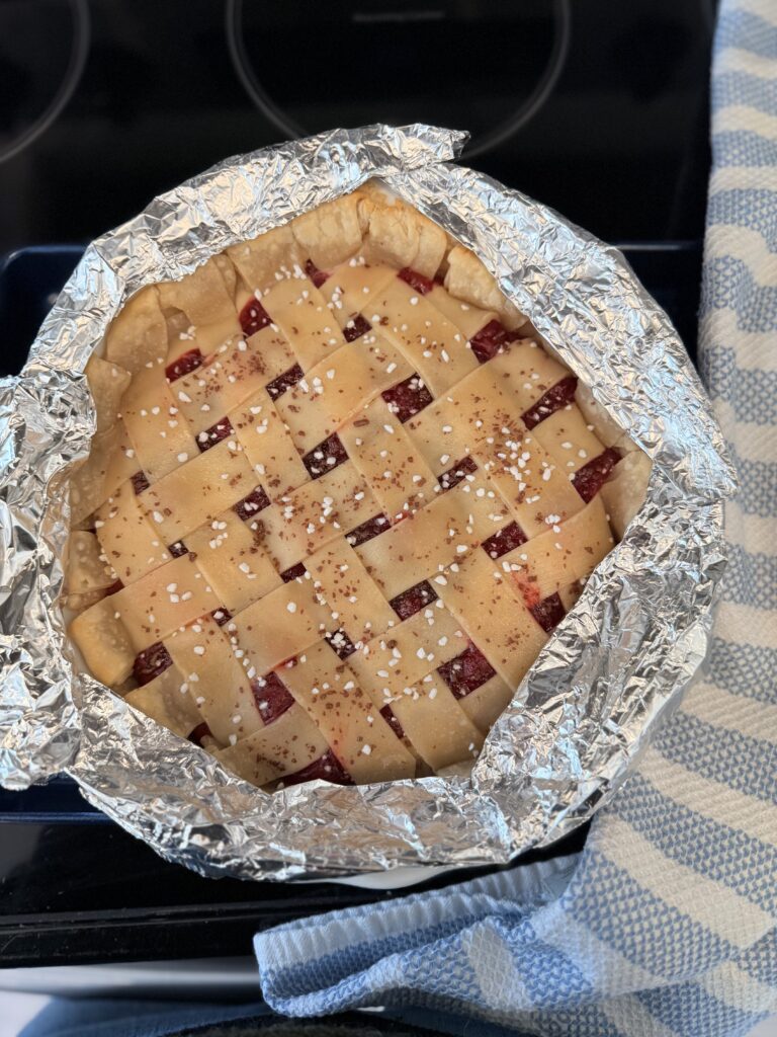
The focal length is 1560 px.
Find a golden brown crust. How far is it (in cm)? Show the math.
Location: (334, 500)
Edge pixels: (251, 778), (417, 214)
Size in pixels = √((417 - 251)² + (778 - 214)²) = 588 px
Real size ≈ 22.0 cm
Depth = focal length · real size / size in pixels = 1560 · 22.0 / 588 = 58.4 cm
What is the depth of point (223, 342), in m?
0.606
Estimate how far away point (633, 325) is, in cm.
57.9
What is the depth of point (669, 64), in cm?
70.7
